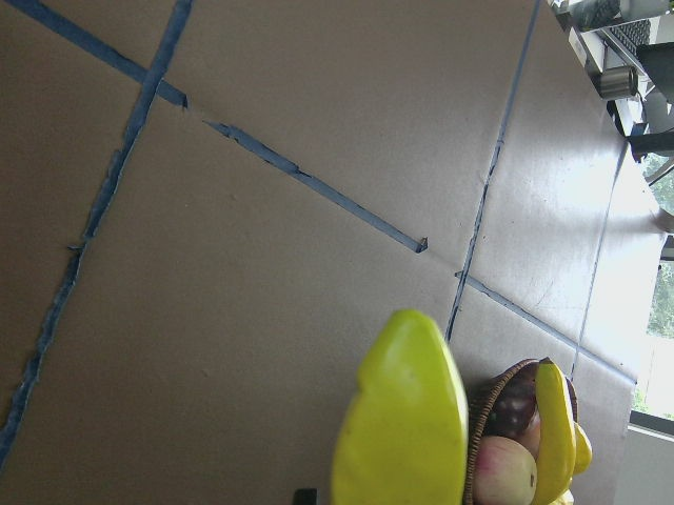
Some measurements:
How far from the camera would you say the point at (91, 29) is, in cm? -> 27.6 cm.
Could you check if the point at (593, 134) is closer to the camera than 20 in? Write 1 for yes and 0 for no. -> 0
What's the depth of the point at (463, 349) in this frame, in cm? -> 57.8 cm.
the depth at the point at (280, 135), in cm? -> 37.2 cm.
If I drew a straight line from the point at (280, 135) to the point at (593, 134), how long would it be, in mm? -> 651 mm.
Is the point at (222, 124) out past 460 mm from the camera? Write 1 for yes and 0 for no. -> 0
